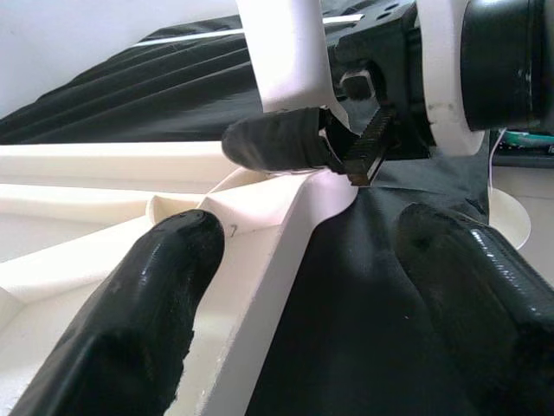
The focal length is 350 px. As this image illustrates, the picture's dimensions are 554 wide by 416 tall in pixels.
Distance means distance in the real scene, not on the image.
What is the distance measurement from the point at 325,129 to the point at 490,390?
9.6 cm

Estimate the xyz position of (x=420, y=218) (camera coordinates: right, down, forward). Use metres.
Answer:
(0.035, 0.003, 0.089)

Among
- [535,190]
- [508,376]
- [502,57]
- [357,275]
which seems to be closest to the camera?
[508,376]

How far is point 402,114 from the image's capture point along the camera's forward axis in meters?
0.13

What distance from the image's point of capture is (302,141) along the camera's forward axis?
13.7cm

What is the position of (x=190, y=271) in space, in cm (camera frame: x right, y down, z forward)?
(-2.0, 1.4, 7.5)

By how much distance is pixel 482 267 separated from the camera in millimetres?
66

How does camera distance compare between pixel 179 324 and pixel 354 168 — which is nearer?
pixel 179 324

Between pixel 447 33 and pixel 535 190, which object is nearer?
pixel 447 33

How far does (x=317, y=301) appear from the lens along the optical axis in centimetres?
18.4

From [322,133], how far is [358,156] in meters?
0.02

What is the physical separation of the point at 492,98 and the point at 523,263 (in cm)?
7.0

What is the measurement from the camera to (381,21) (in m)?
0.13

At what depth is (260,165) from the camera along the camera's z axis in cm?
16.2

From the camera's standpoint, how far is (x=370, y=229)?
0.22 m

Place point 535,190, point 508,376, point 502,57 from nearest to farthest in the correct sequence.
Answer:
point 508,376, point 502,57, point 535,190

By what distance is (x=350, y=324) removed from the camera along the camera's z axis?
0.555ft

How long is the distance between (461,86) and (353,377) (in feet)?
0.40

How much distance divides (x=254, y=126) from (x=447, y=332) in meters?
0.11

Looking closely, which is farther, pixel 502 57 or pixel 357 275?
pixel 357 275

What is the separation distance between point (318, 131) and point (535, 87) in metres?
0.07

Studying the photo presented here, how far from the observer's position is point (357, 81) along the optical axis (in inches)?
5.40

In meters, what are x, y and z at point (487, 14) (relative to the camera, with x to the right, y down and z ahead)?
(0.062, -0.059, 0.108)
